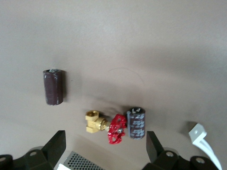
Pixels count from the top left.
Depth of point <144, 124> from the viewer?
[A] 0.33 meters [B] 0.23 meters
[B] 0.23 meters
The red-handled brass valve at pixel <106, 127> is how far from the camera?
[A] 0.51 meters [B] 0.35 meters [C] 0.75 meters [D] 0.24 meters
[D] 0.24 meters
What depth does the camera see the capacitor at pixel <136, 122> at?
[A] 0.22 meters [B] 0.62 meters [C] 0.37 meters [D] 1.05 meters
[A] 0.22 meters
the depth at point <126, 162>?
[A] 0.20 meters [B] 0.28 meters
[B] 0.28 meters
Point <99, 51>: how much farther than point <202, 31>?
[A] 0.03 meters [B] 0.02 meters [C] 0.04 meters [D] 0.06 meters
[C] 0.04 meters
